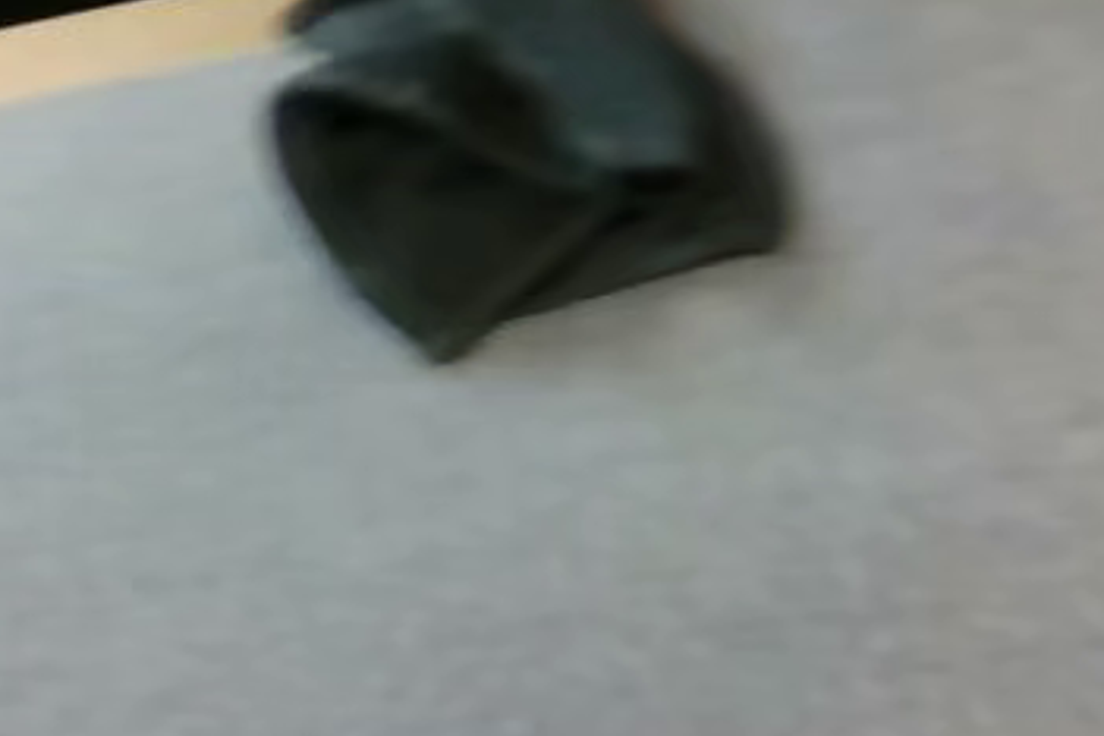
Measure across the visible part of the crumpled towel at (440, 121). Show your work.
Real size ~ 13.3 cm
Endpoints: (283, 176), (678, 39)
Size in pixels = sqrt((678 - 283)**2 + (176 - 39)**2) = 418 px
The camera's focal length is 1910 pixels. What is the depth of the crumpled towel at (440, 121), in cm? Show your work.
Depth = focal length * real size / size in pixels = 1910 * 13.3 / 418 = 60.8 cm
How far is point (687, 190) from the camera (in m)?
0.595
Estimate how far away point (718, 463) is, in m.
0.535
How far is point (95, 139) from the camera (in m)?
0.762
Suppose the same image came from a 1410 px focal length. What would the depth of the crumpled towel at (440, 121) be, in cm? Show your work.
Depth = focal length * real size / size in pixels = 1410 * 13.3 / 418 = 44.9 cm
